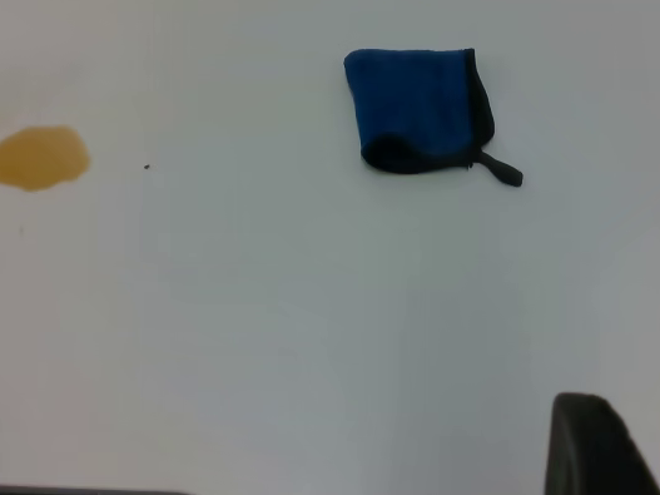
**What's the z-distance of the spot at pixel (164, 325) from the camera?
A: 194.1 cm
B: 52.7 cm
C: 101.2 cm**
B

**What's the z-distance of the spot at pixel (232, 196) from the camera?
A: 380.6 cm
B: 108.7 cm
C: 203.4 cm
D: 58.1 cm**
D

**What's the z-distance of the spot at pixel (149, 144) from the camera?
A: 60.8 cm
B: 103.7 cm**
A

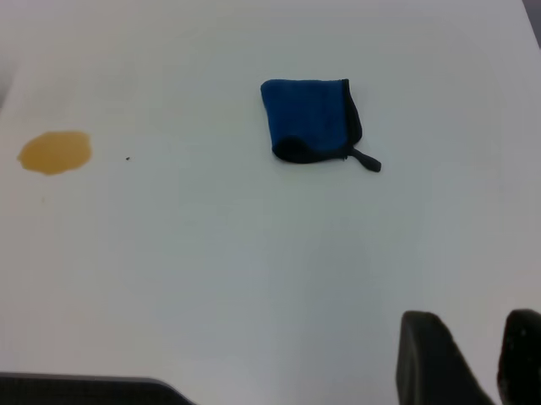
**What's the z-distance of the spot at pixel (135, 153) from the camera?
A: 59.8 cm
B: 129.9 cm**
A

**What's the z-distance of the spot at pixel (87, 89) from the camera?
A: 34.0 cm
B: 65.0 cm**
B

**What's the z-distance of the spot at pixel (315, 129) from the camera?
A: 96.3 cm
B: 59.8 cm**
B

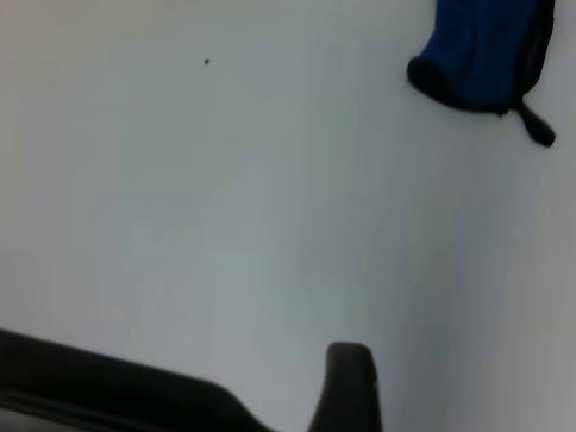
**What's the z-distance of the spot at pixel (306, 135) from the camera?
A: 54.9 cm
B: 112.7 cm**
A

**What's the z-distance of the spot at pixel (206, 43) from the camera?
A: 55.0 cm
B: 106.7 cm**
A

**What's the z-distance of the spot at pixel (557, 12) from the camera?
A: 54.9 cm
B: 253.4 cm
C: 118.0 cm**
A

